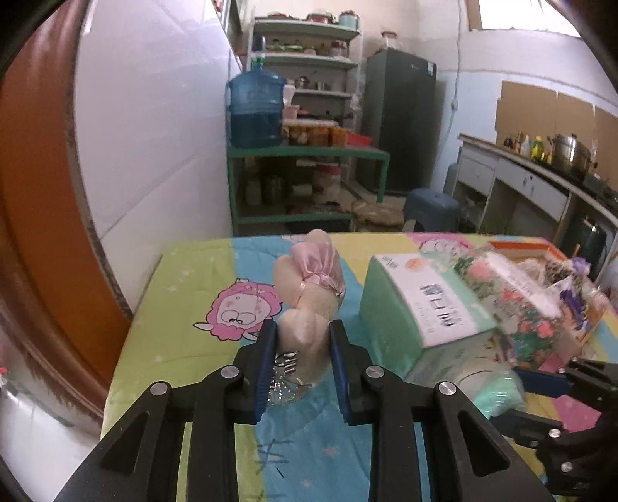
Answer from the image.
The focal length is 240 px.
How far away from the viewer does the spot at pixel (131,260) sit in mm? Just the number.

221

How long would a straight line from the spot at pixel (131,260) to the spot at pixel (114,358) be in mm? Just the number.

113

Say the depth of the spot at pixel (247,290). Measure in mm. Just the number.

235

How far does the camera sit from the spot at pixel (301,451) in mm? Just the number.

114

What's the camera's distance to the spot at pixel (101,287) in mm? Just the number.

161

